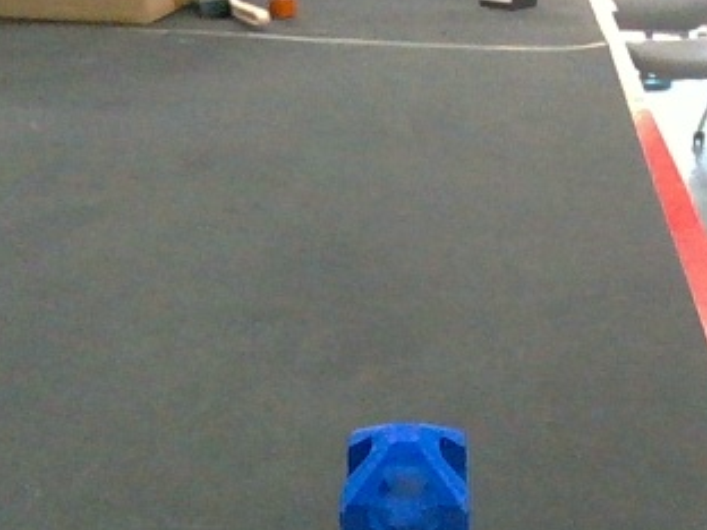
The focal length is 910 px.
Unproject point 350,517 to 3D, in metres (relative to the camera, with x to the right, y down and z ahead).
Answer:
(-0.001, 0.087, 0.306)

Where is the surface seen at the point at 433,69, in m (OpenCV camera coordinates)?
(0.111, -0.262, 1.259)

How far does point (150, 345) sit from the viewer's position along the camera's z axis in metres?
0.588

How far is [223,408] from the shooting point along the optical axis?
514 mm

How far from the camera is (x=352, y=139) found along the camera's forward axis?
3.236 ft

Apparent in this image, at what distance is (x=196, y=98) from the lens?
3.702ft

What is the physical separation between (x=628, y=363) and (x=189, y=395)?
26.4 cm

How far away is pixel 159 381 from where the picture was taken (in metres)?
0.545

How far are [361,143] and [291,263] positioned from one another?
30.1 centimetres

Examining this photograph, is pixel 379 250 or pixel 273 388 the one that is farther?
pixel 379 250

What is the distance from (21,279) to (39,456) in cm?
23.3

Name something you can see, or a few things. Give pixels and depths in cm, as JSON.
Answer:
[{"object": "dark tabletop", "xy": [177, 266], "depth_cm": 70.1}]

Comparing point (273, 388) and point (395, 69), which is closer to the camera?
point (273, 388)

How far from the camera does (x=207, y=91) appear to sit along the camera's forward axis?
3.807 feet

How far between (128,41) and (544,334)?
102.0cm

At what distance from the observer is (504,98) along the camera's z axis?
1121 mm

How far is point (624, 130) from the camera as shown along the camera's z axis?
1.002 metres

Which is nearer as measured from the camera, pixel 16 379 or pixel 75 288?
pixel 16 379
